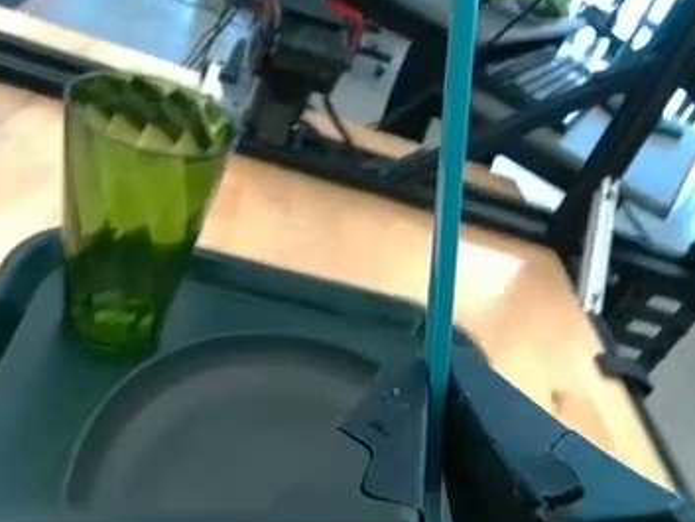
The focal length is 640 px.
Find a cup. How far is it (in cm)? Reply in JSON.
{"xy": [128, 219], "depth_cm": 34.7}
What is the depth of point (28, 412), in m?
0.352
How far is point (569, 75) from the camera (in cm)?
105.2
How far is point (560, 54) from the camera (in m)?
1.150
